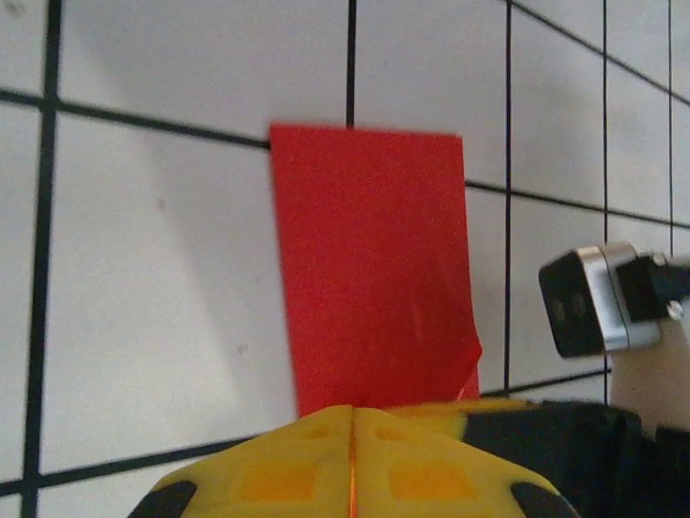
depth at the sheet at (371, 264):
192 millimetres.
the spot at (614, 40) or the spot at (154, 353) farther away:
The spot at (614, 40).
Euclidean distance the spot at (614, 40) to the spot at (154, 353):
336 millimetres.
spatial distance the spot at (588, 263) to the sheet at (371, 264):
80 millimetres.
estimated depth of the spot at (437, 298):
213 millimetres.
